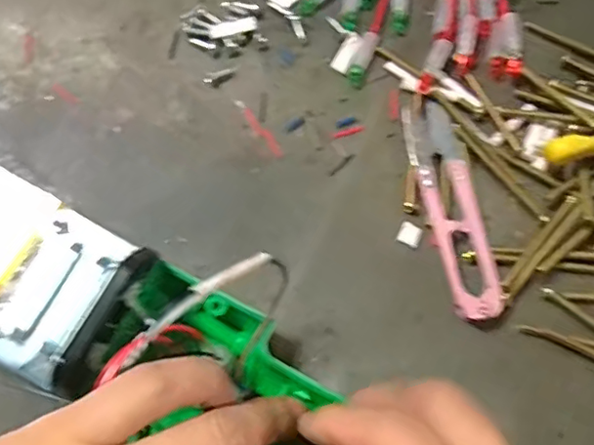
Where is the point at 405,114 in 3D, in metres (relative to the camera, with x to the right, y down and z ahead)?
(0.050, -0.049, 0.263)

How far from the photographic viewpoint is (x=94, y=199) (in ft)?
0.807

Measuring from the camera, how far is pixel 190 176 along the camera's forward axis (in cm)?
25.1

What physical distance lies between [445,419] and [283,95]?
0.157m

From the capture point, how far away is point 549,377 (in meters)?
0.242

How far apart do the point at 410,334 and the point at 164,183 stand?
0.123 meters

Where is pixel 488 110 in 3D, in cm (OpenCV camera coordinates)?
(8.7, -5.1, 26.4)

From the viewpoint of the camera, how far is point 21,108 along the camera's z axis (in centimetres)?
25.2

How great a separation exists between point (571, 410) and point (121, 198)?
20.7cm

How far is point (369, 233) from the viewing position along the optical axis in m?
0.249

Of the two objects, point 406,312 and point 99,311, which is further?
point 406,312

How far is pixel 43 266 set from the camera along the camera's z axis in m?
0.205

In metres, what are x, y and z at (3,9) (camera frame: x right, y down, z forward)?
(-0.136, -0.099, 0.262)

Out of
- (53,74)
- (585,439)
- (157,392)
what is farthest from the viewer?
(53,74)

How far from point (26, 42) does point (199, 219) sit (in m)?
0.116

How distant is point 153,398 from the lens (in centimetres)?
15.6

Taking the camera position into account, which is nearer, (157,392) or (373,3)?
(157,392)

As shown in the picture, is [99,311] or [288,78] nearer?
[99,311]

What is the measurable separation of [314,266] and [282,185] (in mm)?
38

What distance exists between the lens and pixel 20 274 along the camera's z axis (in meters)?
0.204

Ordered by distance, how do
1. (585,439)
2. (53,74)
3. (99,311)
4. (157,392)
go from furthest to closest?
(53,74) → (585,439) → (99,311) → (157,392)

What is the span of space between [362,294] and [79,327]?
11.3 centimetres

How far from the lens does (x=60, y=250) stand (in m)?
0.206
